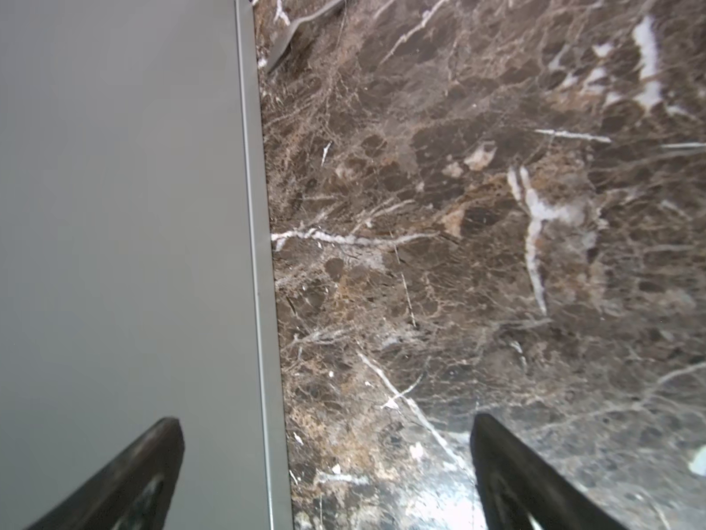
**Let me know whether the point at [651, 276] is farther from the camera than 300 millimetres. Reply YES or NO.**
NO

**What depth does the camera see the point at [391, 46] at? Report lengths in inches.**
roughly 8.2 inches

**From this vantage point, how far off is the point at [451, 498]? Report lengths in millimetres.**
roughly 168 millimetres

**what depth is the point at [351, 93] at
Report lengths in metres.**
roughly 0.221 metres

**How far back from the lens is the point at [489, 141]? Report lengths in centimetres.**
roughly 17.2 centimetres

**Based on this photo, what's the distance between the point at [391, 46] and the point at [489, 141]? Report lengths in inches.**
roughly 3.8 inches

